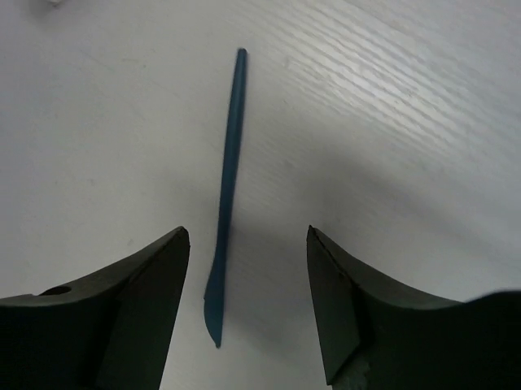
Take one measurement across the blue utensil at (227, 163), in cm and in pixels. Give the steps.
Real span: about 18.2 cm
Edge pixels: (211, 336), (239, 49)
Span in pixels = sqrt((239 - 211)^2 + (336 - 49)^2) = 288 px
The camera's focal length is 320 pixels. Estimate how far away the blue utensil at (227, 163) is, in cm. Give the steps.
Depth = focal length * real span / span in pixels = 320 * 18.2 / 288 = 20.2 cm
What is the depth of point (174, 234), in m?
0.133
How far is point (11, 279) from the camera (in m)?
0.252
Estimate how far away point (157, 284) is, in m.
0.102
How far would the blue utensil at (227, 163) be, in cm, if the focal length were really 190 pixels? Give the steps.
Depth = focal length * real span / span in pixels = 190 * 18.2 / 288 = 12.0 cm
